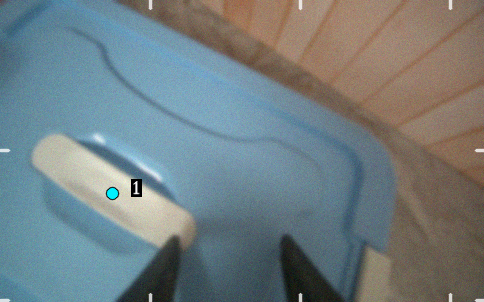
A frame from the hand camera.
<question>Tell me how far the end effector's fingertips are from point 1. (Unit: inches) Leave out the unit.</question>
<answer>2.9</answer>
